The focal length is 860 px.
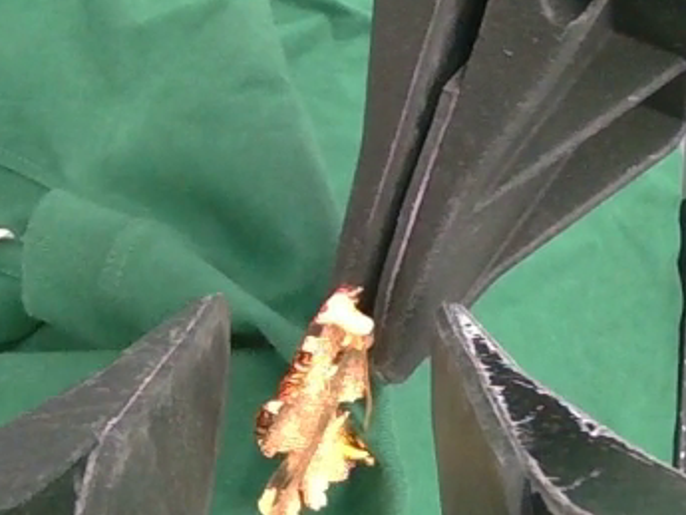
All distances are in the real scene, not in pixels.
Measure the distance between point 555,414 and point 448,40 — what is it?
0.214 ft

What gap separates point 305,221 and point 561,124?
86 mm

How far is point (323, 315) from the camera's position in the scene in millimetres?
148

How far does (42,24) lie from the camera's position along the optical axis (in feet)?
0.96

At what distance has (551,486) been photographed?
2.95 inches

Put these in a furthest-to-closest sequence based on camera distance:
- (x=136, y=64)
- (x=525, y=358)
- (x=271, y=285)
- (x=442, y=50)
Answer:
1. (x=525, y=358)
2. (x=136, y=64)
3. (x=271, y=285)
4. (x=442, y=50)

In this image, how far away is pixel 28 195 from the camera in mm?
256

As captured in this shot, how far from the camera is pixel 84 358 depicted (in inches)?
7.35

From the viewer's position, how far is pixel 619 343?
433 mm

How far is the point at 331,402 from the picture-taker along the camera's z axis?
152 millimetres

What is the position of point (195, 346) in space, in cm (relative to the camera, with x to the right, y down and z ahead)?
(-2.1, 1.2, 12.4)

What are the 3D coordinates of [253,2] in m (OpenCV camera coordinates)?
(-0.032, -0.091, 0.300)

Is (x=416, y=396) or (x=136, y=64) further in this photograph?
(x=416, y=396)

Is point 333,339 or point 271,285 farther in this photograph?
point 271,285

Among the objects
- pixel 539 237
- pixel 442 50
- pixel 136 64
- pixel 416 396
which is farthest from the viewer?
pixel 416 396

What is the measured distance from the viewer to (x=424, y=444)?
34.9 cm

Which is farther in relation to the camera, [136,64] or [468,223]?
[136,64]

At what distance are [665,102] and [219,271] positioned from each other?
11.4cm

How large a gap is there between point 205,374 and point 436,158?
5.0 centimetres

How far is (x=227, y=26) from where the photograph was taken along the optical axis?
0.29m

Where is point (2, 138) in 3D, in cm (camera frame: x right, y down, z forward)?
(-10.4, -3.7, 26.3)

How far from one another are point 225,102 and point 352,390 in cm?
11.9

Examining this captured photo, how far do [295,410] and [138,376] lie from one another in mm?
41
